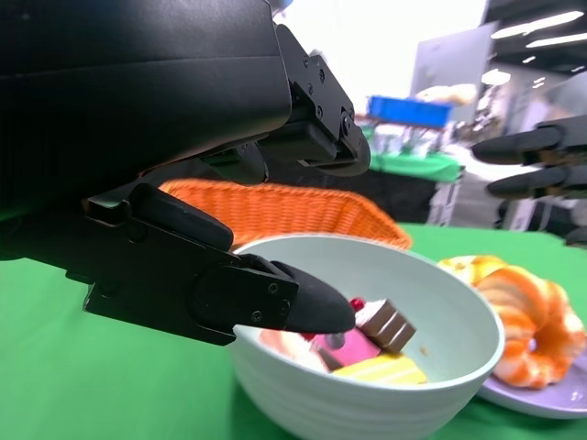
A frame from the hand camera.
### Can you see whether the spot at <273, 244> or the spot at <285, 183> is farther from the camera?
The spot at <285, 183>.

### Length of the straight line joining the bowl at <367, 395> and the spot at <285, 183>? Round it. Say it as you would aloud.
Ninety centimetres.

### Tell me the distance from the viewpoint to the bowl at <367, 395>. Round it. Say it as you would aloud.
Seventeen centimetres.

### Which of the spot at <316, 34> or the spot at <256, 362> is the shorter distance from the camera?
The spot at <256, 362>.

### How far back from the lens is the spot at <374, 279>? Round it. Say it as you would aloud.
Thirty-five centimetres.

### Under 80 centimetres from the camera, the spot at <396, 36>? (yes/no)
No.

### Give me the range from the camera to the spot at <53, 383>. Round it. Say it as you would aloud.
Twenty-six centimetres.

